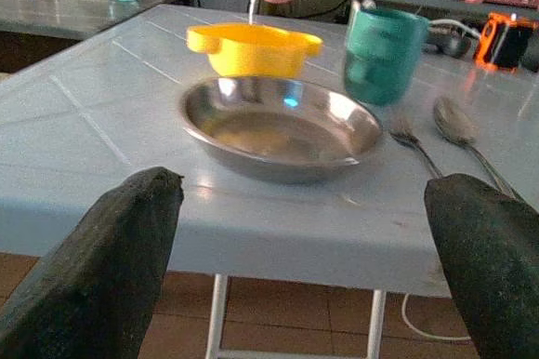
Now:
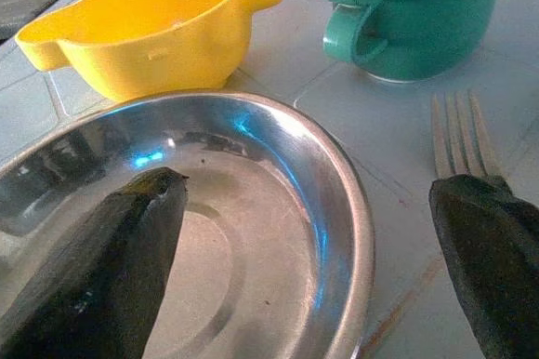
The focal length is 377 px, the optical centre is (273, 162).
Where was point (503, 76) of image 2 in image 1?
[409, 111]
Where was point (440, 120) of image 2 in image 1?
[387, 117]
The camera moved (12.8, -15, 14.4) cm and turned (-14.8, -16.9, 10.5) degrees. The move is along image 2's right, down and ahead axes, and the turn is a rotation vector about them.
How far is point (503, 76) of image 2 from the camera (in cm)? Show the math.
Match in image 1: (409, 111)
Lens distortion: small
With the camera's turn undone = (409, 111) rotated by (14.8, 16.9, -10.5) degrees = (549, -58)
Disparity in y = -58 - 76 = -134 px
Pixels from centre = -58 - 162 = -220 px
Depth = (focal length × move down - pixels from centre × move ahead) / disparity = (377 × (-15) - (-220) × 14.4) / (-134) = (-5655 - (-3168)) / (-134) = -2487 / (-134) = 18.6 cm
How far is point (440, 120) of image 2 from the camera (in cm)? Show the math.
Match in image 1: (387, 117)
Lens distortion: small
With the camera's turn undone = (387, 117) rotated by (14.8, 16.9, -10.5) degrees = (517, -41)
Disparity in y = -41 - 120 = -161 px
Pixels from centre = -41 - 162 = -203 px
Depth = (focal length × move down - pixels from centre × move ahead) / disparity = (377 × (-15) - (-203) × 14.4) / (-161) = (-5655 - (-2923.2)) / (-161) = -2731.8 / (-161) = 17.0 cm
